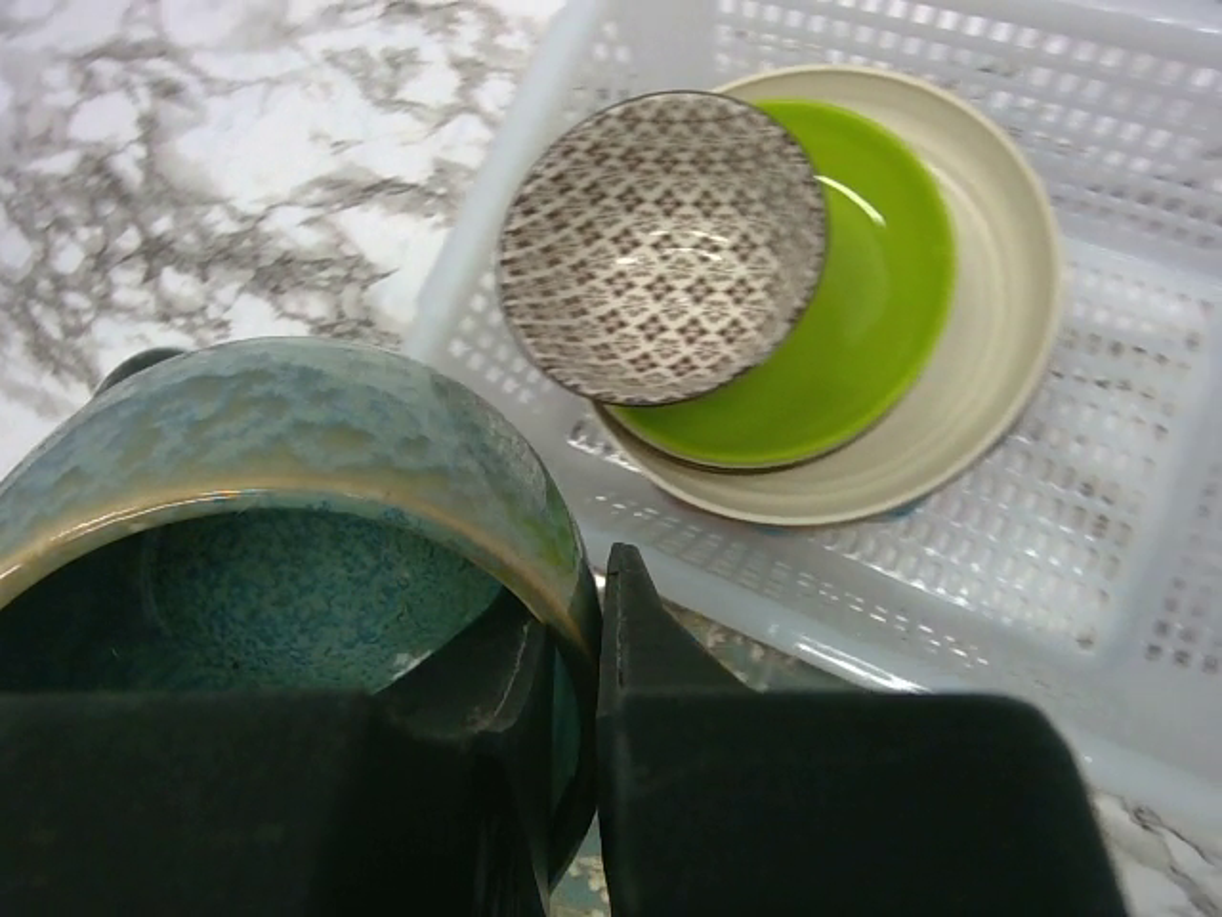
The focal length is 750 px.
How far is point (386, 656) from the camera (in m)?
0.150
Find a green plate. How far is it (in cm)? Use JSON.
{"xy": [869, 287], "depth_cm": 28.7}
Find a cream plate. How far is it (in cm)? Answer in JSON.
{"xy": [1012, 230], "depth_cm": 29.1}
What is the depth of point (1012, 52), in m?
0.296
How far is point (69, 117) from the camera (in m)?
0.495
